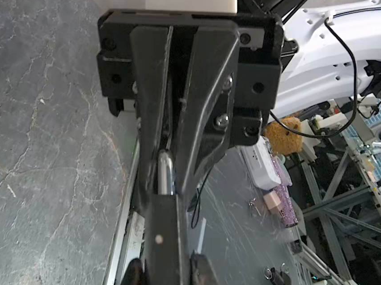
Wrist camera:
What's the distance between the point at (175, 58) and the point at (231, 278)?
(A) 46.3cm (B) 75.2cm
A
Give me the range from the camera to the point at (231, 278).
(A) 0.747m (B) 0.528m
B
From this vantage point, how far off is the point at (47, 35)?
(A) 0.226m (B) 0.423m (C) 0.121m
B
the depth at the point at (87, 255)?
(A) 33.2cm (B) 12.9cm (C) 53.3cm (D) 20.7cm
A
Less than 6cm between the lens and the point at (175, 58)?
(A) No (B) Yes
A
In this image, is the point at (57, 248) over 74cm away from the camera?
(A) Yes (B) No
B
